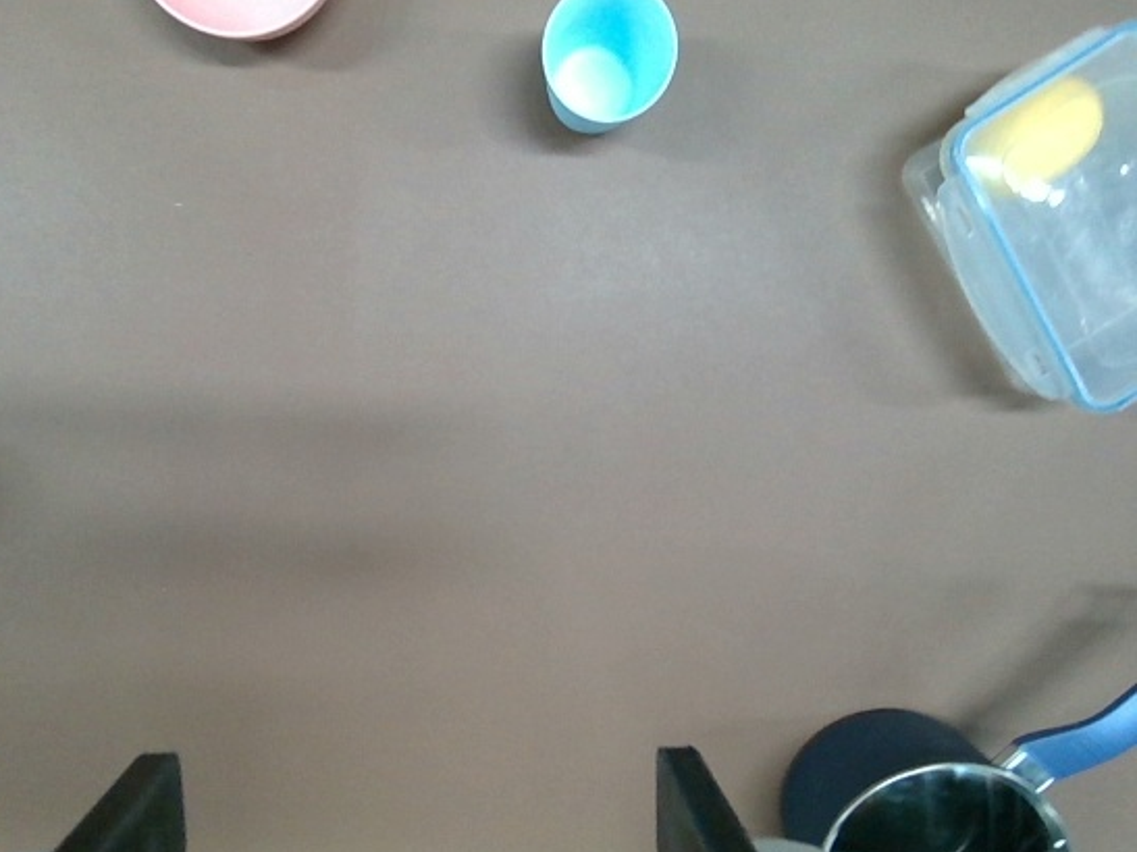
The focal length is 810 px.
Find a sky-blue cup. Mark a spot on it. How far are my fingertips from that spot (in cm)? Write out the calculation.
Where the fingertips would meet: at (424, 759), depth ≈ 16.4 cm
Sky-blue cup: at (612, 38), depth ≈ 51.3 cm
Ahead = object depth - fingertip depth = 51.3 - 16.4 = 34.9 cm
Right of the fingertips ≈ 9.7 cm
Down from the fingertips ≈ -33.5 cm
Total distance = √(ahead² + right² + down²) = √(34.9² + 9.7² + (-33.5)²) = 49.3 cm
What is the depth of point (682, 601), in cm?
59.4
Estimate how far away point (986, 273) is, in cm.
51.6
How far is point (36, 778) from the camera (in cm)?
63.1
